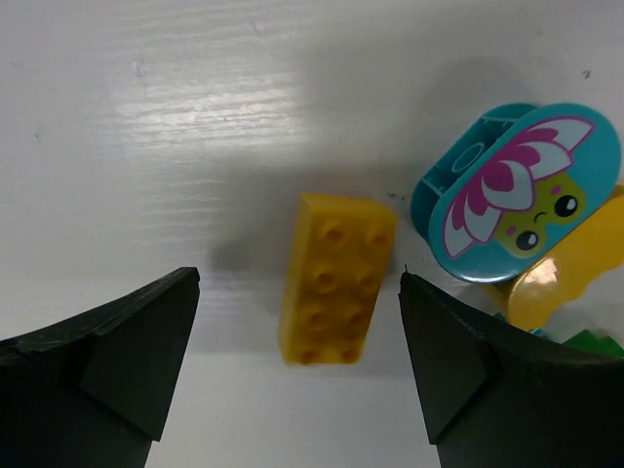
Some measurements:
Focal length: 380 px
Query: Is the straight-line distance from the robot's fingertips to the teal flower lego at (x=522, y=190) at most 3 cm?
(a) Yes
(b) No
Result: b
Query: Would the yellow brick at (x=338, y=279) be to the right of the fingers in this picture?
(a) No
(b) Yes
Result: b
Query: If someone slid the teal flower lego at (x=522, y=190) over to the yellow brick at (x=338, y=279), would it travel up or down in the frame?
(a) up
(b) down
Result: b
